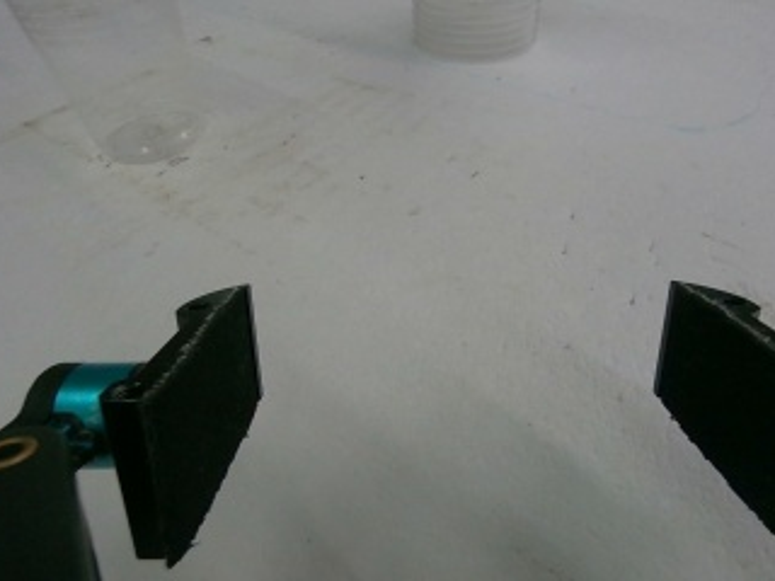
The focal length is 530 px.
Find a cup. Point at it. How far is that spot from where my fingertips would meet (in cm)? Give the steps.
Where the fingertips would meet: at (442, 320), depth ≈ 11.2 cm
Cup: at (468, 30), depth ≈ 27.1 cm
Ahead = object depth − fingertip depth = 27.1 − 11.2 = 15.9 cm
Right of the fingertips ≈ 2.6 cm
Down from the fingertips ≈ -14.1 cm
Total distance = √(ahead² + right² + down²) = √(15.9² + 2.6² + (-14.1)²) = 21.4 cm
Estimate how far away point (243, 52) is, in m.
0.31
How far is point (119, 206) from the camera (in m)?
0.21
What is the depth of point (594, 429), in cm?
12.6
